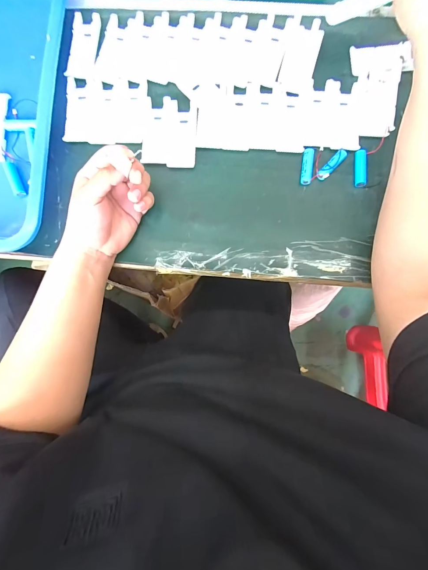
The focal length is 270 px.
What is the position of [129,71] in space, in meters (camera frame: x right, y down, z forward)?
(-0.130, -0.327, 0.419)

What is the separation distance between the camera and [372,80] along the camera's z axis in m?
0.40

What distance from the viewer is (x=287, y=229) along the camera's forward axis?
1.260 feet

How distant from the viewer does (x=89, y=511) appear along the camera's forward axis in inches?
7.82

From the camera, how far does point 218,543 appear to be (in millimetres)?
176

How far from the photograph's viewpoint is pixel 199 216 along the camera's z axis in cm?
39.2

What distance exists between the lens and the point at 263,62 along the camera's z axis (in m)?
0.41

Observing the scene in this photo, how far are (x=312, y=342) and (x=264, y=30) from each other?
97.7 centimetres

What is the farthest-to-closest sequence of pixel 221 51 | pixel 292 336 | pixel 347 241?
pixel 292 336 → pixel 221 51 → pixel 347 241

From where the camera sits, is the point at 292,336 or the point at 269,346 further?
the point at 292,336

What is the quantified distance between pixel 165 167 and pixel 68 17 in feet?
0.93

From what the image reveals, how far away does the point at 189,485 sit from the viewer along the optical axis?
21.7 cm

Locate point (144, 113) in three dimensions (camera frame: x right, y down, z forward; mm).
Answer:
(-105, -258, 412)

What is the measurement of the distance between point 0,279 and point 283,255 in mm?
526

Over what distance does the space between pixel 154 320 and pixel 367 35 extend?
101.5 cm

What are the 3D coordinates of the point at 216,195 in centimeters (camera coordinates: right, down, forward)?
(0.4, -12.8, 39.4)

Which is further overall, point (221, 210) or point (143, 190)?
point (221, 210)

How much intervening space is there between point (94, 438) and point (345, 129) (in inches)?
19.90

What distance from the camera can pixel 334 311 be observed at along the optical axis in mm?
1113

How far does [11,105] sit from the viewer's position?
1.331 feet

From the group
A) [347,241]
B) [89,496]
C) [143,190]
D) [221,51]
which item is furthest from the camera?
[221,51]

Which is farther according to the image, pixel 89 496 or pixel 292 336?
pixel 292 336

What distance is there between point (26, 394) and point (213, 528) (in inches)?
9.83
